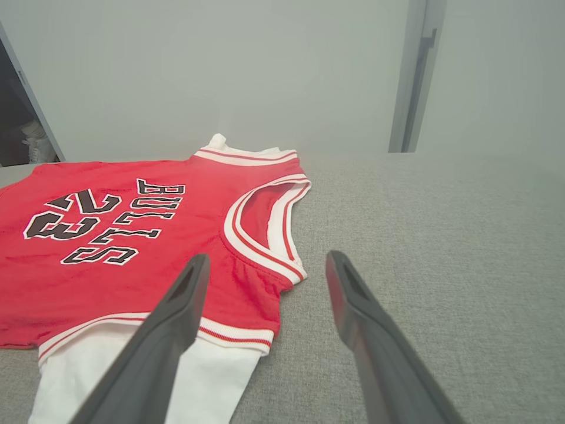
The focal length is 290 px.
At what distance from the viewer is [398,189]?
33.9cm

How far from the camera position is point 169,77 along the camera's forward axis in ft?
2.184

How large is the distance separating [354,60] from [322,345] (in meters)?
0.614

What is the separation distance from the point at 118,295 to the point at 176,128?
0.615m

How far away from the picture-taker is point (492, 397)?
15.8 cm

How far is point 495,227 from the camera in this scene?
0.277 m

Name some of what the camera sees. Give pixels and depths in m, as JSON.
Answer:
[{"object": "collar", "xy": [263, 235], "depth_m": 0.259}]

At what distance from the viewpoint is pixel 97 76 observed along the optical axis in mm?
671

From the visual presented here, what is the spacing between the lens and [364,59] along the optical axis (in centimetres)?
62.5

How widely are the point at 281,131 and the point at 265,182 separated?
0.415 metres

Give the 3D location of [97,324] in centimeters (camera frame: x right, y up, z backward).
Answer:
(-11.8, -7.2, -17.7)

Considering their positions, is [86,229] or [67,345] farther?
[86,229]

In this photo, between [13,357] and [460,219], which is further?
[460,219]

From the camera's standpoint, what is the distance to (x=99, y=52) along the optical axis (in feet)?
2.101

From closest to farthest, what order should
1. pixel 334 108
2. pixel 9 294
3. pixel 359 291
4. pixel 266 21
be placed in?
pixel 359 291 → pixel 9 294 → pixel 266 21 → pixel 334 108

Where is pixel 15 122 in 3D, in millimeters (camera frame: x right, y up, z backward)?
(-1053, 352, -1049)

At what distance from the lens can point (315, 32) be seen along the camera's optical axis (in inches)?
23.64

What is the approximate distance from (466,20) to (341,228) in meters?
0.574
